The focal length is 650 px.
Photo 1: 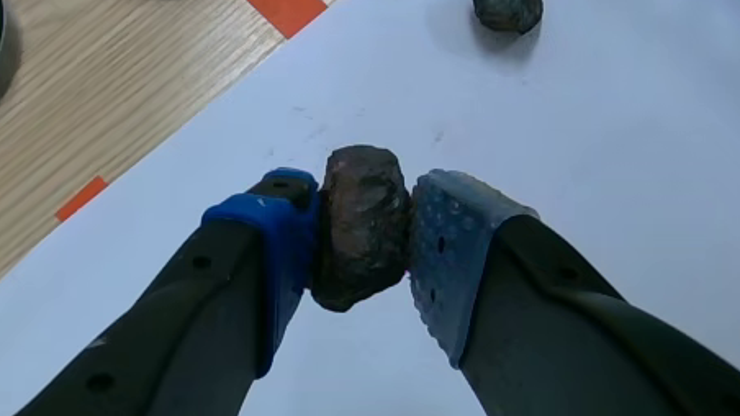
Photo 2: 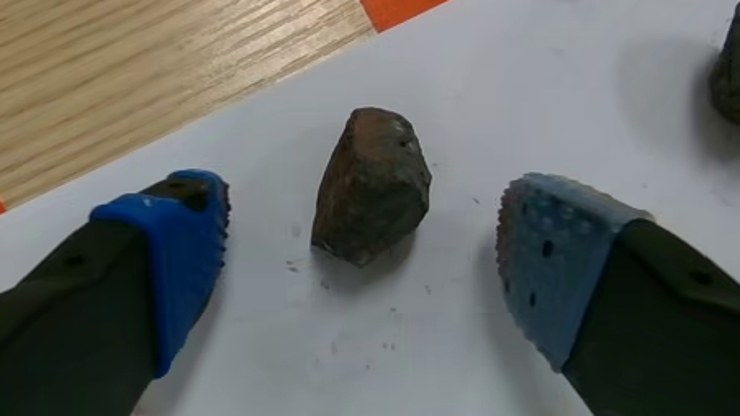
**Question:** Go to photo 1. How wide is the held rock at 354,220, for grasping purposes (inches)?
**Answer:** 0.7 in

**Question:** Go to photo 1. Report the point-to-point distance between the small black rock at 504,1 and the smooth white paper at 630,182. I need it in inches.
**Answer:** 2.8 in

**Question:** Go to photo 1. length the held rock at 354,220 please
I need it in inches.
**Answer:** 1.2 in

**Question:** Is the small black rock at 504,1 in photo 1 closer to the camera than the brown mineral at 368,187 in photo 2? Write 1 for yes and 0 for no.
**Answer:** 0

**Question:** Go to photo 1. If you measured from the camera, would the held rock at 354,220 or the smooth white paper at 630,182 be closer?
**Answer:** the held rock

